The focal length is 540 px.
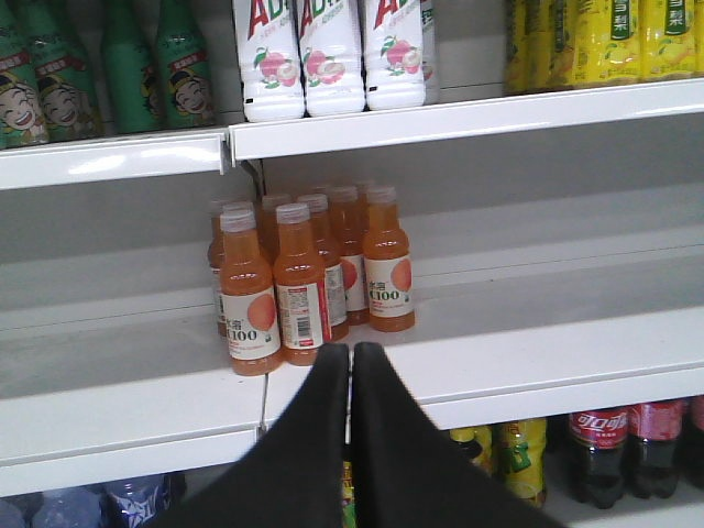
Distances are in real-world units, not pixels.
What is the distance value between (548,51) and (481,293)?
36.2 centimetres

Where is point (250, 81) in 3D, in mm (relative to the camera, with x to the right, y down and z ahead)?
(-100, -169, 556)

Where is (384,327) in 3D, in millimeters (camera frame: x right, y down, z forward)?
(49, 108, 744)

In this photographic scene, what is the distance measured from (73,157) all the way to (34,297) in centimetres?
47.7

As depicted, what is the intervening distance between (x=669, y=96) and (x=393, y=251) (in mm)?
352

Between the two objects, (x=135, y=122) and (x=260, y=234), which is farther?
(x=135, y=122)

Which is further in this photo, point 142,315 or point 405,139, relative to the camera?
point 142,315

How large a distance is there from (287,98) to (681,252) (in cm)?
74.1

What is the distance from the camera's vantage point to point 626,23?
0.57 metres

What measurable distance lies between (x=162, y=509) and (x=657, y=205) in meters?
0.90

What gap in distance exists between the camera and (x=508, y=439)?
0.76 meters

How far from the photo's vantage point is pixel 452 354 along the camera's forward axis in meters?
0.67

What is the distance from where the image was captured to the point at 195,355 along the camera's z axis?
0.73 m

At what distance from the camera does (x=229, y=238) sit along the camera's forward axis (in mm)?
631

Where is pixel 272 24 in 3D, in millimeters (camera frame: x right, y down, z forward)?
(-76, -222, 543)

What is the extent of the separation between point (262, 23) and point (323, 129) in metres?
0.15

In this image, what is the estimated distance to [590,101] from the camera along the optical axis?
1.613 feet

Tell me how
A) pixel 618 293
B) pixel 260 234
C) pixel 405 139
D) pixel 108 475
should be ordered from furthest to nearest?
pixel 618 293
pixel 260 234
pixel 108 475
pixel 405 139

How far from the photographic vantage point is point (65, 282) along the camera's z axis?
0.84 metres

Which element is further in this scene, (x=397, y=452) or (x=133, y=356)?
(x=133, y=356)

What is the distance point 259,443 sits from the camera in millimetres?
78

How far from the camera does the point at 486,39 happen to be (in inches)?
31.67

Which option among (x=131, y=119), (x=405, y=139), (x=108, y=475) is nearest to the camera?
(x=405, y=139)
